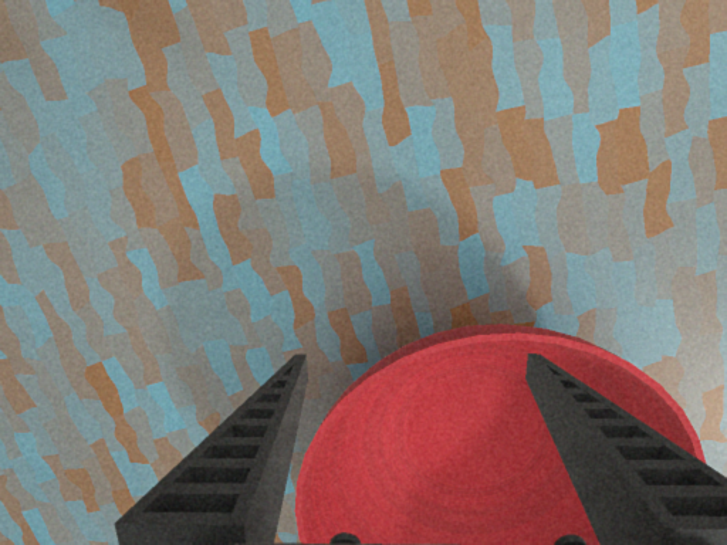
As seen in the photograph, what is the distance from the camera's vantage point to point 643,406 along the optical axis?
22.8cm

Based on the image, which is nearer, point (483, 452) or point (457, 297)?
point (457, 297)

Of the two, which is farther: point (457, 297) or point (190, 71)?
point (457, 297)

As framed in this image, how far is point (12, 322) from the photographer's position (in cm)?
27.3

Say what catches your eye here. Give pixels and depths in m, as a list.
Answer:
- bowl [463, 443]: 0.284 m

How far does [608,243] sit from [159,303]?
238 millimetres

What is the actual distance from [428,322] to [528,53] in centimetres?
14.0

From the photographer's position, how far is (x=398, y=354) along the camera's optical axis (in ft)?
0.681

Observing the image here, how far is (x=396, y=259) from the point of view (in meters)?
0.255

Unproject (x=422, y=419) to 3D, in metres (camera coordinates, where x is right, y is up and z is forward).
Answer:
(0.034, -0.084, 0.280)

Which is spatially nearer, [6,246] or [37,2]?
[37,2]

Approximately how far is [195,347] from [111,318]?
4.8cm

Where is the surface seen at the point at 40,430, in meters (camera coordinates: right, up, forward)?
(-0.195, -0.095, 0.296)

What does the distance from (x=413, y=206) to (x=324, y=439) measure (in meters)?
0.122

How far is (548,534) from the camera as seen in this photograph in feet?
0.916

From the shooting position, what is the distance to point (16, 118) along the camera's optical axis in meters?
0.238

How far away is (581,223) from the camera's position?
0.246m

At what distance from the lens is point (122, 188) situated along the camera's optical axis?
24.8 centimetres
